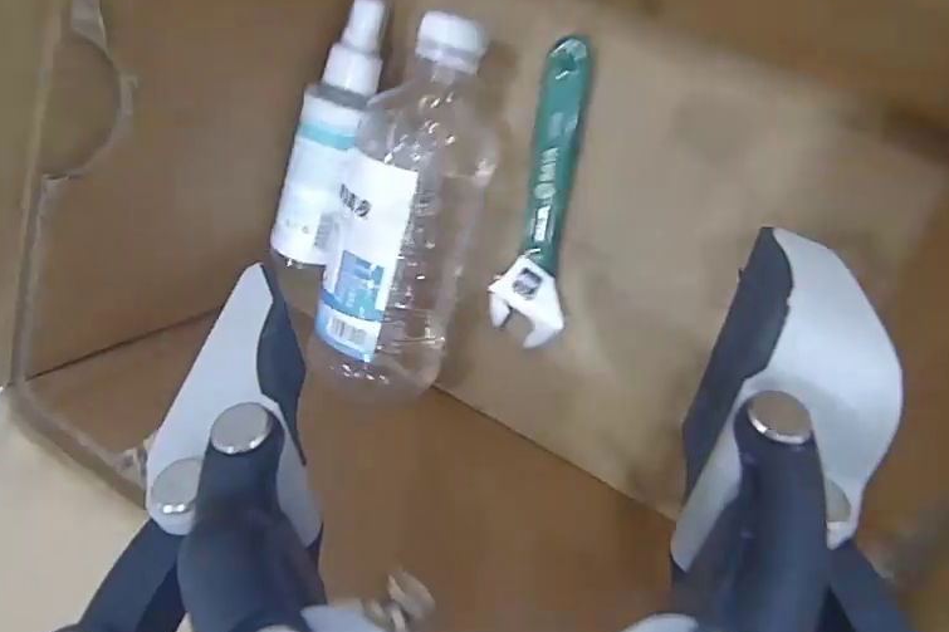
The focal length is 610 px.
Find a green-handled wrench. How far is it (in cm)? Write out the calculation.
Pixel: (527, 290)
Opposite edges: (525, 316), (556, 44)
Apparent span = sqrt((556 - 525)^2 + (316 - 44)^2) = 274 px
Real span: about 13.3 cm
Depth = focal length * real span / apparent span = 610 * 13.3 / 274 = 29.6 cm
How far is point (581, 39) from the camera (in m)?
0.274
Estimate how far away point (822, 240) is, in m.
0.261
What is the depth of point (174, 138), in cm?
24.1
